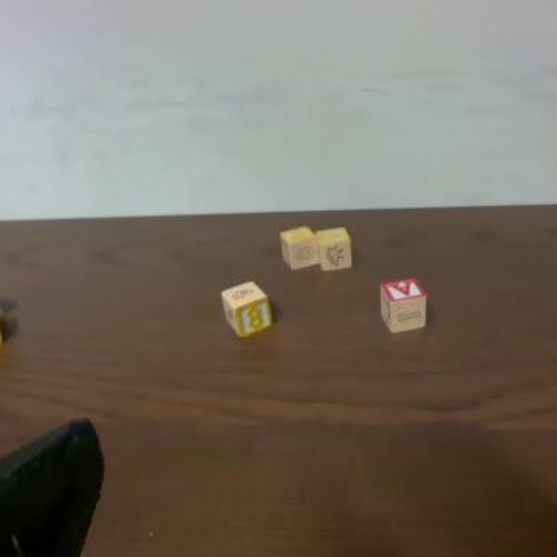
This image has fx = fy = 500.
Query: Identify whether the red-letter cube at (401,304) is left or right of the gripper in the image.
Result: Right.
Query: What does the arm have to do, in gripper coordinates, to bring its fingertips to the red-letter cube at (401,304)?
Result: Right by 0.046 m; down by 0.108 m; forward by 0.272 m.
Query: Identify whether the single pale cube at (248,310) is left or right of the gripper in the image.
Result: Left.
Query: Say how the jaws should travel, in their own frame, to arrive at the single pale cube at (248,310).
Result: Left by 0.074 m; down by 0.119 m; forward by 0.280 m.
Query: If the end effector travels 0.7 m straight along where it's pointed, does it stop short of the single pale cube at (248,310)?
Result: Nope.
